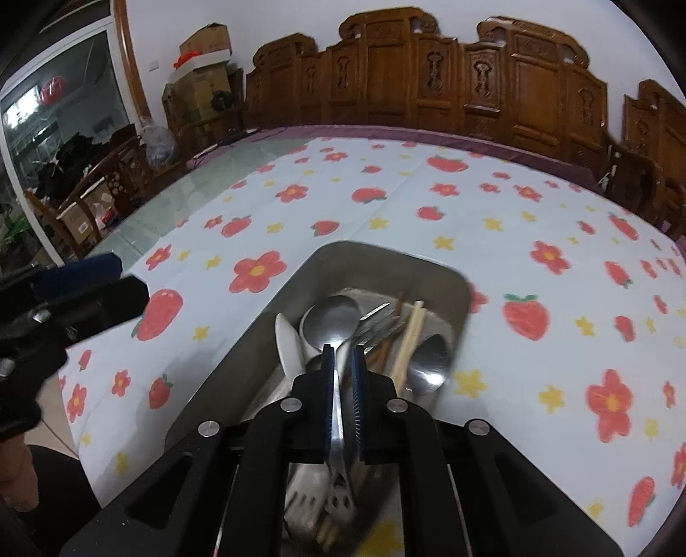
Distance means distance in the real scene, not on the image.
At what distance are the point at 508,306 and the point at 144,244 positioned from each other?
57.8cm

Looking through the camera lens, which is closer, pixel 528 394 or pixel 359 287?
pixel 528 394

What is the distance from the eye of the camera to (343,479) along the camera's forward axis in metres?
0.127

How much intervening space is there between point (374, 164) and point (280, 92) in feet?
4.472

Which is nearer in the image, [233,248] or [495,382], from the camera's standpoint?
[495,382]

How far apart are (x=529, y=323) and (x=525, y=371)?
4.8cm

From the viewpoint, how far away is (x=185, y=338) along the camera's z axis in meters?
0.231

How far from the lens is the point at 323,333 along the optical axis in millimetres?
186

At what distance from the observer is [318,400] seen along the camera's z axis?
0.083 m

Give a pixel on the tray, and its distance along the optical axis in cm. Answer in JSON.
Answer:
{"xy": [461, 286], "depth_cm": 16.6}

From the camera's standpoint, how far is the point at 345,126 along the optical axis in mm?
1139

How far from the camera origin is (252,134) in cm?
140.9

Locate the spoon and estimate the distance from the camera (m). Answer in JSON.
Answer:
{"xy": [332, 319], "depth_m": 0.192}

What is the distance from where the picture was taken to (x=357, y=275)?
227mm

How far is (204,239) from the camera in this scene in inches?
14.03

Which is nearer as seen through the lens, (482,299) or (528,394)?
(528,394)

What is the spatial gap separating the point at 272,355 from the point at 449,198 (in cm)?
31.0

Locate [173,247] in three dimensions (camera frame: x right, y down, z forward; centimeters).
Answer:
(-27.2, -6.8, 36.3)

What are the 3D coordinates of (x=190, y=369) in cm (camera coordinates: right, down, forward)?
(-13.8, 7.3, 20.5)
